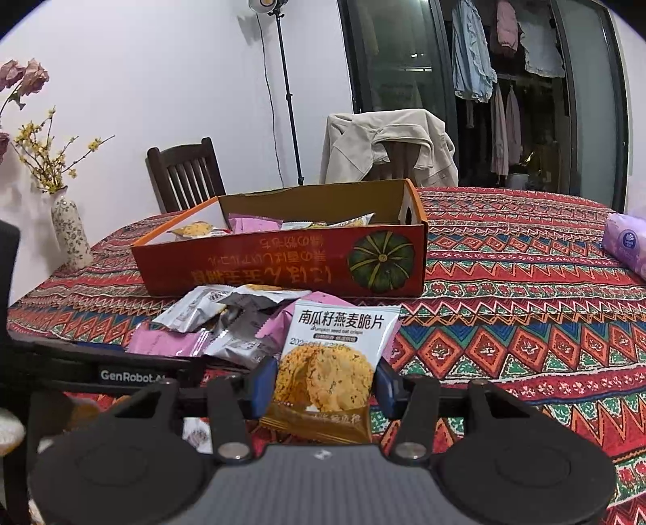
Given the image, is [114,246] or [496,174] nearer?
[114,246]

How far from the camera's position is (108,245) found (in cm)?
60.3

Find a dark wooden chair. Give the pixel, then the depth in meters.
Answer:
(181,177), 0.985 meters

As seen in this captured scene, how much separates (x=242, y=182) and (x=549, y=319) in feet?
4.951

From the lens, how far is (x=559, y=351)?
0.174m

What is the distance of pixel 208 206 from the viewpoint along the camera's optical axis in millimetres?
463

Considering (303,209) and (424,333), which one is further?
(303,209)

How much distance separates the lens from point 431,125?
39.28 inches

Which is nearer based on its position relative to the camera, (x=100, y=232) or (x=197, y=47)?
(x=100, y=232)

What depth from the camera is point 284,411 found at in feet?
0.399

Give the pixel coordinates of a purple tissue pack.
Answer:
(628, 247)

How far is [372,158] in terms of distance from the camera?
1.115 m

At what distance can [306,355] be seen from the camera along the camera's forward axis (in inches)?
5.25

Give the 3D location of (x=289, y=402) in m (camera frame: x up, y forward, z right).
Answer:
(-0.047, 0.122, -0.015)

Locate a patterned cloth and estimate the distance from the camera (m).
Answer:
(525, 323), 0.209 m

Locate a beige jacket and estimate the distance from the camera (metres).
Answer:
(355,140), 1.098 metres

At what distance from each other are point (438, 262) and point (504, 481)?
11.96 inches

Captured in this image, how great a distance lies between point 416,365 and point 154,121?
3.725 feet

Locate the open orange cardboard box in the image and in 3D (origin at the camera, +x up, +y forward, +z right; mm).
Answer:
(262, 265), at (24, 278, -58)

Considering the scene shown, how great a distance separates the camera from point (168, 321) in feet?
0.747

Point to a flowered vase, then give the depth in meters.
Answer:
[70,230], 0.467 meters

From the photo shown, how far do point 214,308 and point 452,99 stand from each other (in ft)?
6.719

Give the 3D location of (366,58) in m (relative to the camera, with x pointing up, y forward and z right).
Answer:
(1.530, 1.523, 0.278)
